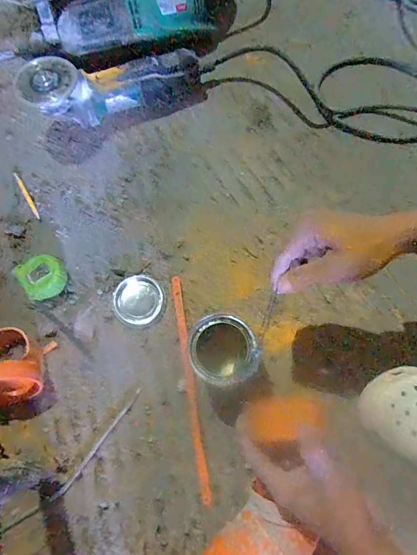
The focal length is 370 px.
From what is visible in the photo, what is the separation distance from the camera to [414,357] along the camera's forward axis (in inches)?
20.20

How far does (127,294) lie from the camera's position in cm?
56.1

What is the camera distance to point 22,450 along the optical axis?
51.4 cm

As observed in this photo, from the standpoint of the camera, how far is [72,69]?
1.926 feet

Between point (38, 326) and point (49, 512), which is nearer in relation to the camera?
point (49, 512)

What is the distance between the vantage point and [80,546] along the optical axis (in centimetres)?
48.2

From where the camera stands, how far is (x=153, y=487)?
49.6 cm

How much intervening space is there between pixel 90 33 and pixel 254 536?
0.779 m

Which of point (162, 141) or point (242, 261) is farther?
point (162, 141)

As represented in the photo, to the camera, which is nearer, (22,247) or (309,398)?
(309,398)

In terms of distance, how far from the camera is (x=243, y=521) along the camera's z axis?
421mm

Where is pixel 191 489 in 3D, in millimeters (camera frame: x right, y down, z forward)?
(-22, 281, 492)

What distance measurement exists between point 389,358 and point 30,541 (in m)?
0.540

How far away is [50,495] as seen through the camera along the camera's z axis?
1.624 feet

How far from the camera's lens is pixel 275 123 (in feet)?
2.071

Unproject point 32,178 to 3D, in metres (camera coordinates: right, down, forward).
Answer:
(-0.284, -0.161, 0.602)

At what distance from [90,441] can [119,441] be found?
1.64 inches

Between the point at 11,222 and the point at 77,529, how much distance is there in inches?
17.75

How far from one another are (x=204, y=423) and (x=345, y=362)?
216 mm

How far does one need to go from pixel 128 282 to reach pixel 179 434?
231mm

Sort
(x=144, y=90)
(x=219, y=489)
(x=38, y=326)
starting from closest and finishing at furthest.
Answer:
(x=219, y=489) → (x=38, y=326) → (x=144, y=90)

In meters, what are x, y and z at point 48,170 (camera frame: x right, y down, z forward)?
(-0.262, -0.176, 0.609)

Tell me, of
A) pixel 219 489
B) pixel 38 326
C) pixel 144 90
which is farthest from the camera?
pixel 144 90
